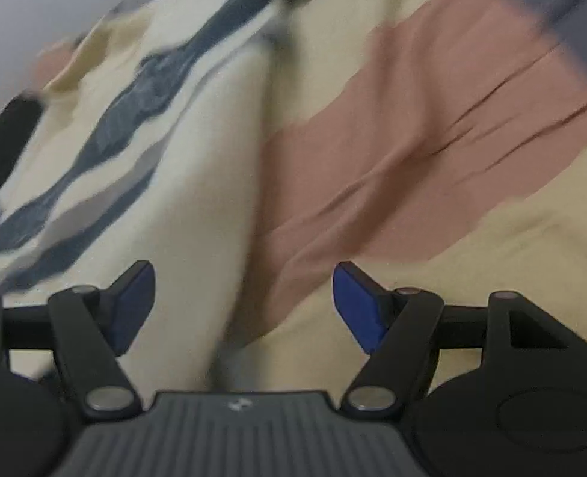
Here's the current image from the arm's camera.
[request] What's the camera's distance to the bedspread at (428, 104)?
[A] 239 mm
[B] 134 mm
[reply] [A] 239 mm
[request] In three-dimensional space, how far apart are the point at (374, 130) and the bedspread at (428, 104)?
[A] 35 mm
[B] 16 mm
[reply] [A] 35 mm
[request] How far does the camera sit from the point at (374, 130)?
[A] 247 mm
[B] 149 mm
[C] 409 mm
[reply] [A] 247 mm
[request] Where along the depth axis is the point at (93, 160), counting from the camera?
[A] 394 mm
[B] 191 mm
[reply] [A] 394 mm
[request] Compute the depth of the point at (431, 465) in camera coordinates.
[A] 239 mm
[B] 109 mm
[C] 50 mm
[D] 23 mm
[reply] [C] 50 mm
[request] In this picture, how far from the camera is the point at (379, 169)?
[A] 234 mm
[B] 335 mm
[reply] [A] 234 mm
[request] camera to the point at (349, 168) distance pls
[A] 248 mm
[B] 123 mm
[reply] [A] 248 mm
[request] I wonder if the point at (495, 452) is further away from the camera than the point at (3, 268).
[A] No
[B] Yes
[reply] [A] No
